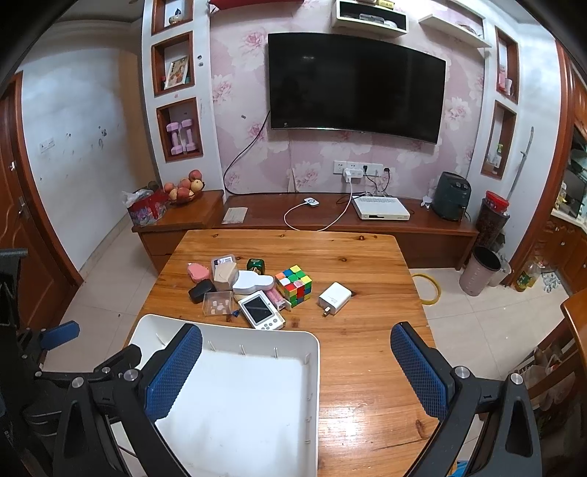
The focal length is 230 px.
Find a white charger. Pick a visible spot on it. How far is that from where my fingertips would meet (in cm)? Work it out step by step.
Where the fingertips would meet: pixel (298, 321), depth: about 12.9 cm
White charger: pixel (335, 295), depth: about 44.5 cm
Forward = object depth - fingertip depth = 44.5 - 12.9 = 31.6 cm
Right of the fingertips: about 7.6 cm
Down from the fingertips: about 3.7 cm
Straight-line distance = sqrt(forward^2 + right^2 + down^2) = sqrt(31.6^2 + 7.6^2 + 3.7^2) = 32.7 cm
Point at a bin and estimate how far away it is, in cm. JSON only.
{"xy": [481, 272], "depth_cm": 109.6}
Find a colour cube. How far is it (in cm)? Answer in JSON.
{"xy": [294, 285], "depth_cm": 43.0}
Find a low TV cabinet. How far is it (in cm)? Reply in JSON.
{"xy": [422, 228], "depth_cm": 118.9}
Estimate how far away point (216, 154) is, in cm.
120.0
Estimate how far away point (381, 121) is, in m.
1.087
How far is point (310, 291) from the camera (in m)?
0.460
